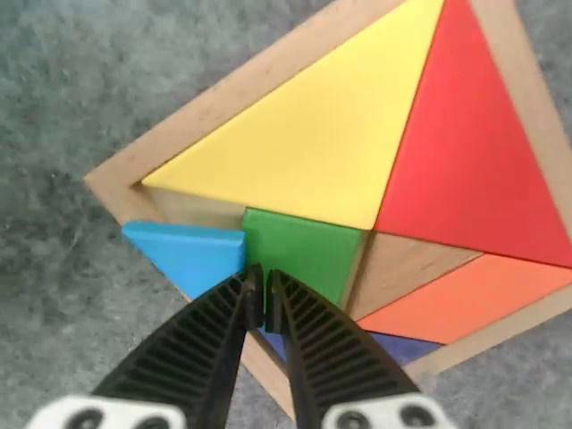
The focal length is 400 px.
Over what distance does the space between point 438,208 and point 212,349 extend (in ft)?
0.25

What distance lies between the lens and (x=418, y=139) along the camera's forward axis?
0.370 feet

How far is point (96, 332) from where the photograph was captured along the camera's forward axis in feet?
0.47

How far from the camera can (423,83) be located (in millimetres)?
107

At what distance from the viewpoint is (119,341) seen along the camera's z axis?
0.14 meters

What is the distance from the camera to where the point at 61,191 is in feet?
0.41

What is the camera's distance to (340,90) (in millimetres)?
109

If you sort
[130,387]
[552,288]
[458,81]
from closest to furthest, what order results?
[130,387], [458,81], [552,288]

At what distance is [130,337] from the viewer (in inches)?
5.66

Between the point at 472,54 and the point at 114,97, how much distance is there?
0.10 m

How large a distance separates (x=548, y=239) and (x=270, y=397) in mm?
110

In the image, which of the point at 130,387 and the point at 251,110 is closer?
the point at 130,387

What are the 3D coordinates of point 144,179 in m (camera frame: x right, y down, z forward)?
(-0.039, -0.009, 0.115)

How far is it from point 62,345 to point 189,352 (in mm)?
82

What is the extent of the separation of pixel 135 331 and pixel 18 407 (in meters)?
0.06

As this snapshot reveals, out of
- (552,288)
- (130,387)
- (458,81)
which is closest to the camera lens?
(130,387)

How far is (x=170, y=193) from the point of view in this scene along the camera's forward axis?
0.12 metres

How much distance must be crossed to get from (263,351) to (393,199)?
0.07 meters

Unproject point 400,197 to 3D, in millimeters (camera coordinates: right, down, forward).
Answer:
(35, -3, 119)

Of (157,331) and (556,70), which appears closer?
(157,331)

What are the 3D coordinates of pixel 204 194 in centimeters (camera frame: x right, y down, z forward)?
(-2.2, -0.4, 11.7)

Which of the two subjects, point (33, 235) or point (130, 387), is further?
point (33, 235)

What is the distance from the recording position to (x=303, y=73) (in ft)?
0.35
